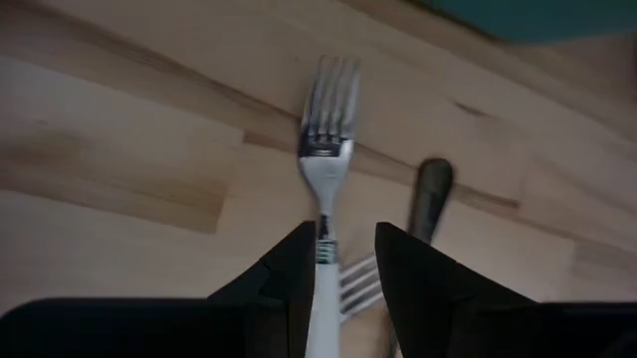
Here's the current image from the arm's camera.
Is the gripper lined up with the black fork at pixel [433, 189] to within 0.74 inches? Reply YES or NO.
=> NO
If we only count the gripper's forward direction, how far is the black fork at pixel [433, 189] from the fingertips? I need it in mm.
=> Only counting the approach direction, the black fork at pixel [433, 189] is forward of the fingertip plane by 55 millimetres.
